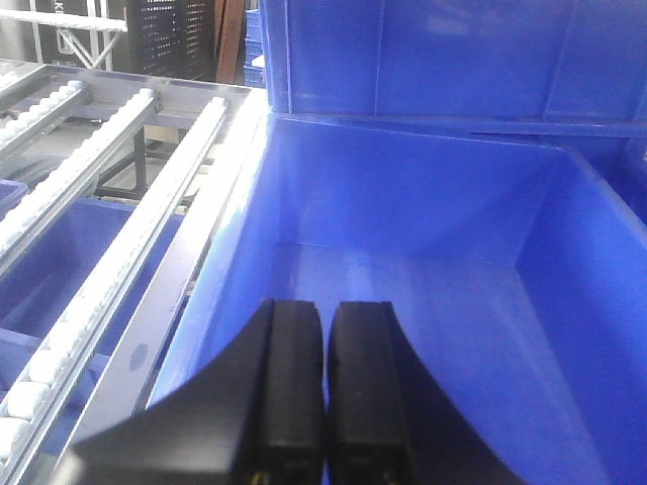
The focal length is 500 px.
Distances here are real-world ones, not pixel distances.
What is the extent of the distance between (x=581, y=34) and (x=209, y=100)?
74.8 cm

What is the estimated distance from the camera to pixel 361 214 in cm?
60.9

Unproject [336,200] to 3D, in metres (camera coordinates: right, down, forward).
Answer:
(0.031, -0.024, 0.602)

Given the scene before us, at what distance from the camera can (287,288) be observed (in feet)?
1.872

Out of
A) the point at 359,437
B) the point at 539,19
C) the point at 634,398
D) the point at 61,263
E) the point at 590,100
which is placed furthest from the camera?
the point at 61,263

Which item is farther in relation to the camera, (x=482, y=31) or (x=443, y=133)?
(x=443, y=133)

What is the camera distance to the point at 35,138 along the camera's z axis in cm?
91.5

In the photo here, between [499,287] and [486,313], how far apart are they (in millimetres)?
53

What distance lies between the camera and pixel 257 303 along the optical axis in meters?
0.479

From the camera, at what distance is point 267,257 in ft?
1.765

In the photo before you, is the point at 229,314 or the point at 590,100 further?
the point at 590,100

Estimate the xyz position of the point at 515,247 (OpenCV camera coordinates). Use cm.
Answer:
(25.2, 3.3, 61.7)

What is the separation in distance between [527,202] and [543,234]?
0.042 meters

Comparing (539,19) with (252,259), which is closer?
(252,259)

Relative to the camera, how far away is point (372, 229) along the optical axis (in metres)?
0.618

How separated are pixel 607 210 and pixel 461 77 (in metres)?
0.203

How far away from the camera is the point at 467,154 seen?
0.564m

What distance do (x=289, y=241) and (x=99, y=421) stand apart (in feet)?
1.018

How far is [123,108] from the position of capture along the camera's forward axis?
0.979m

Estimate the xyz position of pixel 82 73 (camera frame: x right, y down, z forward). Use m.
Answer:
(-0.486, -0.315, 1.077)

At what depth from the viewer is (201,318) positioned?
29.3cm

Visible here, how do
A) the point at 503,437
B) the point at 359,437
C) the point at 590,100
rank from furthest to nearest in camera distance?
the point at 590,100 > the point at 503,437 > the point at 359,437

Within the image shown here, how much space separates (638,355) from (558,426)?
0.101 metres
